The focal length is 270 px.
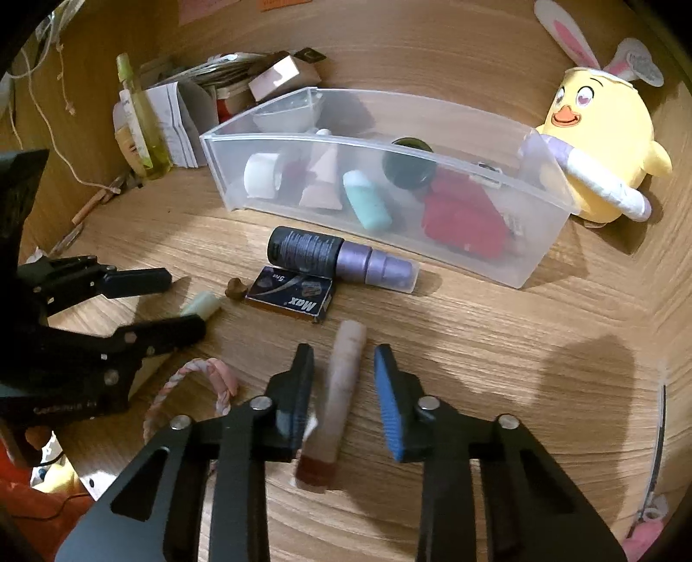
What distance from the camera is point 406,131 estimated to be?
0.244 metres

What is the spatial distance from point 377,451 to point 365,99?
0.304 m

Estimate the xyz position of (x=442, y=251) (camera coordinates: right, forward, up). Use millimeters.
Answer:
(65, 162, 23)

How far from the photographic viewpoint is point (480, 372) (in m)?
0.122

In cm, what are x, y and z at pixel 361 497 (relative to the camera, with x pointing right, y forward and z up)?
(0.9, 9.0, -9.2)

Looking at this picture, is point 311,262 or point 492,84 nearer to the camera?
point 311,262

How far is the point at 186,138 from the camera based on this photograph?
25.9 centimetres

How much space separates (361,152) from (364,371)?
115 millimetres

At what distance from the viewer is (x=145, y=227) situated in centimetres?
23.0

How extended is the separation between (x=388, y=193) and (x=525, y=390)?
137mm

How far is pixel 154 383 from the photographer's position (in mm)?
125

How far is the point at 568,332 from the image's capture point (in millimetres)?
128

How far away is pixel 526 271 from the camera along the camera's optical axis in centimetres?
13.8

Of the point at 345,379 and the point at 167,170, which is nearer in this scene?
the point at 345,379

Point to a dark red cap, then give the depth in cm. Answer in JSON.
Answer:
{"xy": [315, 471], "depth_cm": 9.1}

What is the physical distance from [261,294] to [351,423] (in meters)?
0.089

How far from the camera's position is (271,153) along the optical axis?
0.515 ft

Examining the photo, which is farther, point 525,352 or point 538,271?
point 538,271
